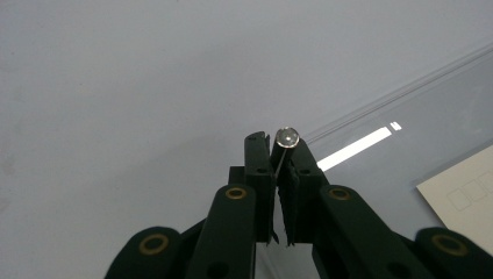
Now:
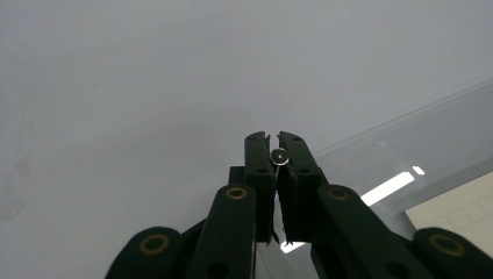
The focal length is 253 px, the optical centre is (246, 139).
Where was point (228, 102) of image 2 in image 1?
[217, 88]
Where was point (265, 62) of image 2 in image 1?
[253, 47]
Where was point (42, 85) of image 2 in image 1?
[32, 86]
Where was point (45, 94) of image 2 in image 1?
[35, 94]
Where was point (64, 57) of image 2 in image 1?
[54, 59]
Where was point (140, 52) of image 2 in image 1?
[128, 48]
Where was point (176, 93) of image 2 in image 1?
[164, 84]
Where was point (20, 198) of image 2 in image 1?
[4, 197]
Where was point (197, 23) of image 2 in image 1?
[183, 17]
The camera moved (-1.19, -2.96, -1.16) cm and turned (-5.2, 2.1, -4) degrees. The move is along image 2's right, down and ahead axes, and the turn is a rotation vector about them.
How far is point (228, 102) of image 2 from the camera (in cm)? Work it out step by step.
In image 1: (217, 88)
Lens distortion: small
Without the rotation = (217, 88) rotated by (5.2, -2.1, 4) degrees = (211, 61)
Disparity in y = 61 - 102 = -41 px
Pixels from centre = 61 - 139 = -78 px
Depth = (focal length · move down - pixels from centre · move ahead) / disparity = (253 · (-2.96) - (-78) · (-1.16)) / (-41) = (-748.88 - 90.48) / (-41) = -839.36 / (-41) = 20.5 cm
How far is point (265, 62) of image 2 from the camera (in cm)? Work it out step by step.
In image 1: (253, 47)
Lens distortion: small
Without the rotation = (253, 47) rotated by (5.2, -2.1, 4) degrees = (251, 21)
Disparity in y = 21 - 62 = -41 px
Pixels from centre = 21 - 139 = -118 px
Depth = (focal length · move down - pixels from centre · move ahead) / disparity = (253 · (-2.96) - (-118) · (-1.16)) / (-41) = (-748.88 - 136.88) / (-41) = -885.76 / (-41) = 21.6 cm
